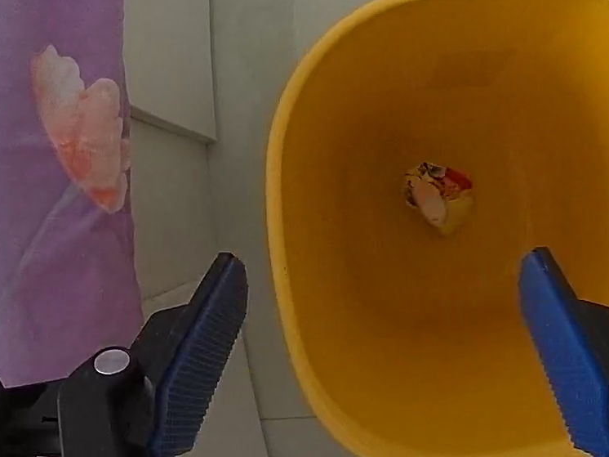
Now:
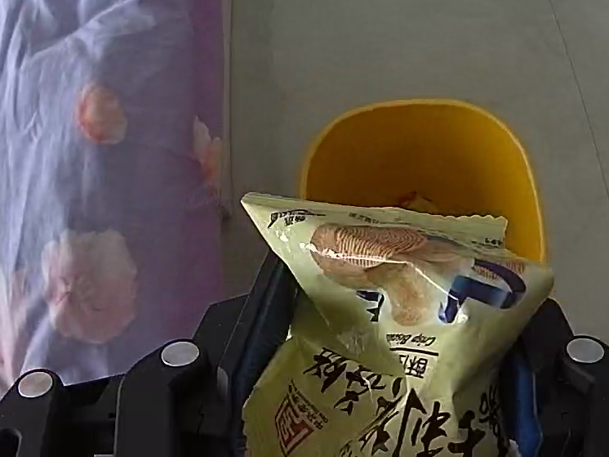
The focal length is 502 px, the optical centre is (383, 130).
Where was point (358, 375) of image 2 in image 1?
moved
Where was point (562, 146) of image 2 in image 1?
out of view
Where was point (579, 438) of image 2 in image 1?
on the gripper
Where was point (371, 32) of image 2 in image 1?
out of view
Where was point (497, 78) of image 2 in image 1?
out of view
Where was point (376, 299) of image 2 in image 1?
moved
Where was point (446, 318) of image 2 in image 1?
moved
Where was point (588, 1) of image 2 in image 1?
out of view
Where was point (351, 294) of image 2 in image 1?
moved
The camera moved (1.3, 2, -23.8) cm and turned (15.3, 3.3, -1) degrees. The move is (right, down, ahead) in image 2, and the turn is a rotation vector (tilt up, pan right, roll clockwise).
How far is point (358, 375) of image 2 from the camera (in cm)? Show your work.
In image 1: it moved, so can't triangulate
Depth ≈ 8.3 cm
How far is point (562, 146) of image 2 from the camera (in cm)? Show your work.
In image 1: out of view, so can't triangulate
Depth ≈ 87.0 cm
